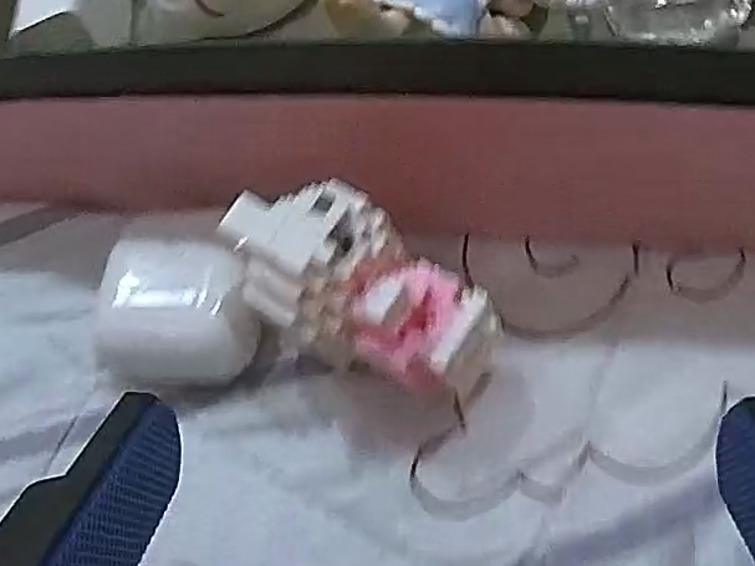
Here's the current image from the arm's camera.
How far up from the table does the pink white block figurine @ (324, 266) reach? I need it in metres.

The pink white block figurine @ (324, 266) rises 0.036 meters from the table.

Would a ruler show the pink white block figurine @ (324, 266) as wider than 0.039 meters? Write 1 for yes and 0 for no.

0

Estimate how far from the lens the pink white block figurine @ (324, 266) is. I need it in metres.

The pink white block figurine @ (324, 266) lies at roughly 0.136 meters from the camera.

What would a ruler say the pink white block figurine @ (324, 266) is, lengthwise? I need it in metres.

Measured along its longest side, the pink white block figurine @ (324, 266) is about 0.058 meters.

